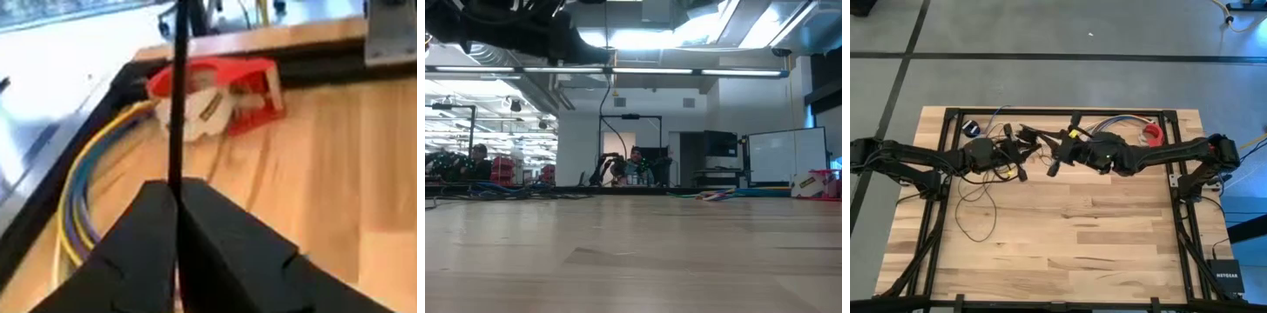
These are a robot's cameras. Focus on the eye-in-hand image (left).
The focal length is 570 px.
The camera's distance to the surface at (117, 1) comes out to 140.8 inches.
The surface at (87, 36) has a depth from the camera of 137.6 inches.
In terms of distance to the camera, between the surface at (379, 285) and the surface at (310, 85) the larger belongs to the surface at (310, 85).
